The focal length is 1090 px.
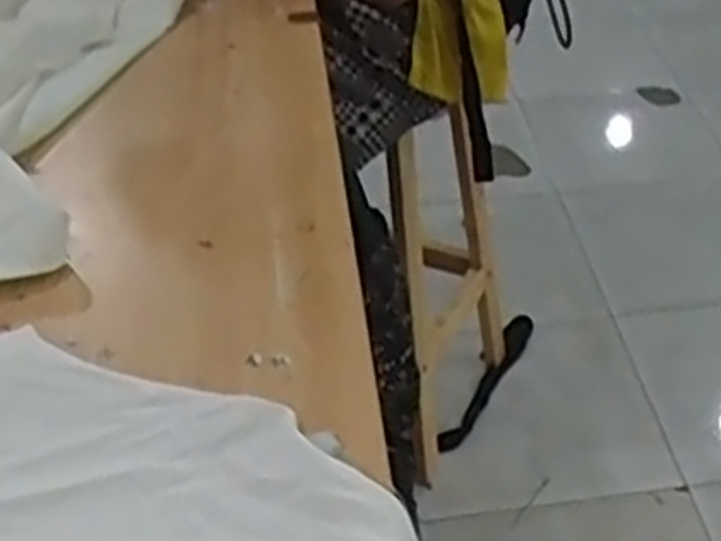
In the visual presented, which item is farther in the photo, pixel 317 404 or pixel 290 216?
pixel 290 216

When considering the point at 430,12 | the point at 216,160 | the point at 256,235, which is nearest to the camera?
the point at 256,235

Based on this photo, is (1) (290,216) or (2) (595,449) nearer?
(1) (290,216)

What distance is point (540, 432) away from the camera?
5.414ft

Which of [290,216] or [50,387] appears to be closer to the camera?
[50,387]

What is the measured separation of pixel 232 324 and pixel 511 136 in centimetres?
176.3

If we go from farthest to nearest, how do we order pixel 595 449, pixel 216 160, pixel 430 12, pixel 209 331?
pixel 595 449 > pixel 430 12 > pixel 216 160 > pixel 209 331

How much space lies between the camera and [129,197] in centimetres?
77.2

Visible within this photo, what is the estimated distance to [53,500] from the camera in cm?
55.0

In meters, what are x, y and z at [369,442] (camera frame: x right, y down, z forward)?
(0.005, 0.090, 0.575)

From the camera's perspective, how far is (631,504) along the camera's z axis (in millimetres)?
1515

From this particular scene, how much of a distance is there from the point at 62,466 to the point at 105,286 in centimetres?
15.0

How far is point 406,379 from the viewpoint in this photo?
3.816 ft

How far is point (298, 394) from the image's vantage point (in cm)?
60.3

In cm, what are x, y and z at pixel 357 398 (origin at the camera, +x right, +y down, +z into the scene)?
(-0.1, 6.9, 59.2)

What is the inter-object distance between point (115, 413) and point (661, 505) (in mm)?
1095

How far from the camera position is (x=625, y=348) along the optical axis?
1776mm

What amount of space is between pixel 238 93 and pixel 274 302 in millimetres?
266

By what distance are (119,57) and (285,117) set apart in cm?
17.2

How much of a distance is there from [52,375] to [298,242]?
0.18m

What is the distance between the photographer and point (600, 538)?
1.47m

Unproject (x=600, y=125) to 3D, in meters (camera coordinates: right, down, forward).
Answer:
(0.522, -0.316, 2.348)

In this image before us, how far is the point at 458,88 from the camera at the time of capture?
123.8cm
